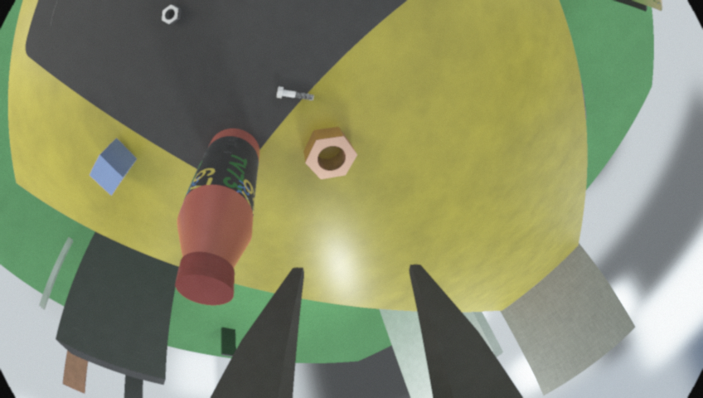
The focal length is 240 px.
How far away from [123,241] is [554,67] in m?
0.603

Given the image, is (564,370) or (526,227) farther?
(564,370)

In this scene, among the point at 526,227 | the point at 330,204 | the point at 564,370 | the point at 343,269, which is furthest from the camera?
the point at 564,370

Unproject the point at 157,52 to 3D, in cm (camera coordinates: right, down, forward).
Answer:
(-14.6, -11.1, 11.8)

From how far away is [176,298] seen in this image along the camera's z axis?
71.20 inches

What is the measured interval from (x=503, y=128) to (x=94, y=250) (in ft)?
6.106

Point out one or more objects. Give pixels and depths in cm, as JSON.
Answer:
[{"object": "block", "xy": [112, 166], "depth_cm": 13.2}, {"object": "bottle", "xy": [217, 218], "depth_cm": 11.0}, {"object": "bolt", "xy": [293, 94], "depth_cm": 17.0}, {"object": "nut", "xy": [334, 162], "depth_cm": 21.7}]

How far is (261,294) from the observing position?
2019mm

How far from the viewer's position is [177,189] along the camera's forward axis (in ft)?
0.649

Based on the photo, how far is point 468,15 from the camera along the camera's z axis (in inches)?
6.13

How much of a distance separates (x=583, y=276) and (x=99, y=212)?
1.687 meters

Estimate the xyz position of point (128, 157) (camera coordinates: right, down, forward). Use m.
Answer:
(-0.203, -0.037, 0.152)

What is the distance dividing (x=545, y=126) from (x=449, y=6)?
239mm

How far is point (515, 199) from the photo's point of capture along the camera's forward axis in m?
0.359

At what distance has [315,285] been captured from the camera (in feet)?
1.188

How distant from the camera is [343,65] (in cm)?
17.1

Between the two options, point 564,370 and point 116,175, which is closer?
point 116,175

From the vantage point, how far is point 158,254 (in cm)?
24.3
